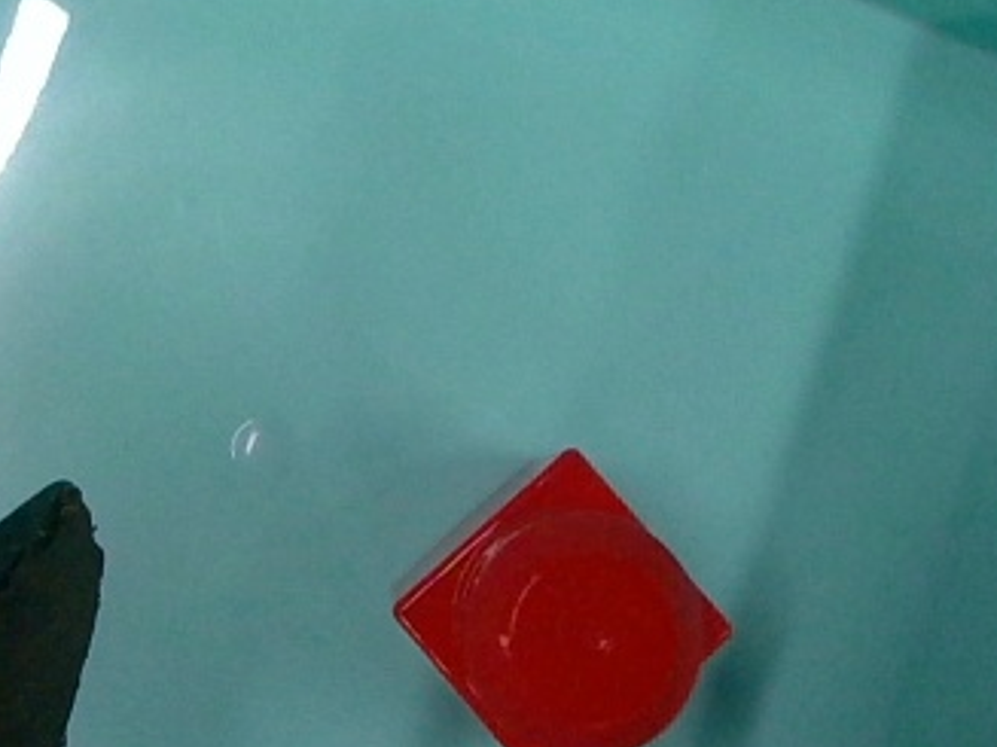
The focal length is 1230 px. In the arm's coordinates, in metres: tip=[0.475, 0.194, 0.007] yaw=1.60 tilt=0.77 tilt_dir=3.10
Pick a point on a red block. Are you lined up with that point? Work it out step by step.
Red block: at (562, 623)
Where the gripper would land, going straight down: (538, 555)
Error right in the image ≈ 0.003 m
Error up in the image ≈ -0.006 m
Image right, in the arm's axes = (cos(yaw), sin(yaw)) = (cos(1.60), sin(1.60)) = (-0.029, 1.000)
Image up, in the arm's axes = (-sin(yaw), cos(yaw)) = (-1.000, -0.029)
Move = error right × image right + error up × image up = 0.003 × (-0.029, 1.000) + (-0.006) × (-1.000, -0.029) = (0.006, 0.003) m
Goal = tip + move = (0.475, 0.194) + (0.006, 0.003) = (0.481, 0.197) m
Length of the move = √(0.006² + 0.003²) = 0.007 m
Lined up (within 0.02 m)? 0.007 < 0.02, so yes
